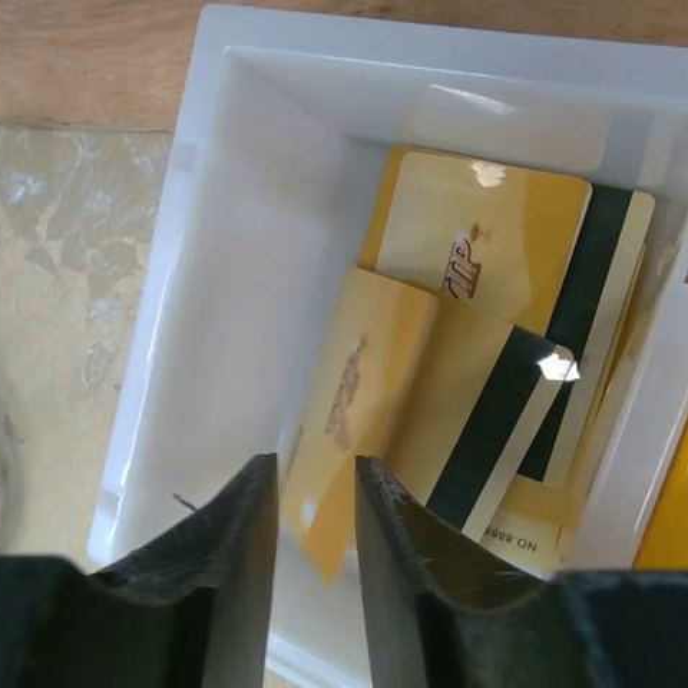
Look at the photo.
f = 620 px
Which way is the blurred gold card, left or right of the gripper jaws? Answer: Right
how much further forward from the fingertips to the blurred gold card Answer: 3.9 centimetres
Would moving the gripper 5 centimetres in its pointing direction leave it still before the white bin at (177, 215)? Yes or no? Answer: No
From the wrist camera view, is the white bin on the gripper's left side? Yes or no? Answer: Yes
